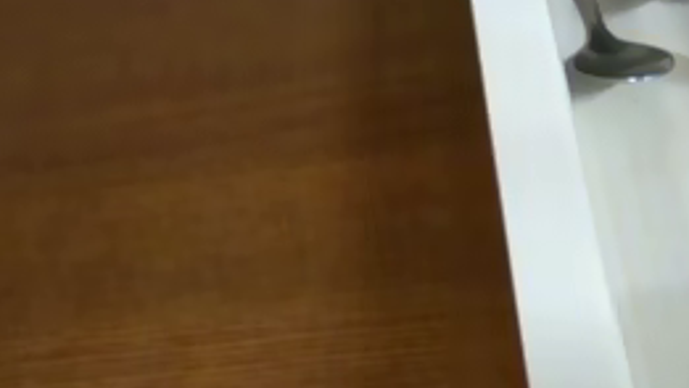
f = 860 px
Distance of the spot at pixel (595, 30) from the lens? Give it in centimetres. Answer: 25.8cm from the camera.
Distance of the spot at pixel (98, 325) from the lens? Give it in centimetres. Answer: 23.6cm from the camera.
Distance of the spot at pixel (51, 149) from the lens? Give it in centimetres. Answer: 28.0cm from the camera.
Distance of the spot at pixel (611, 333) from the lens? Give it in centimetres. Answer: 15.2cm from the camera.
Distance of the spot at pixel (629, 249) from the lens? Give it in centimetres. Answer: 21.2cm from the camera.
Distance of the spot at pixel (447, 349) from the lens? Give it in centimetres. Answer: 20.9cm from the camera.
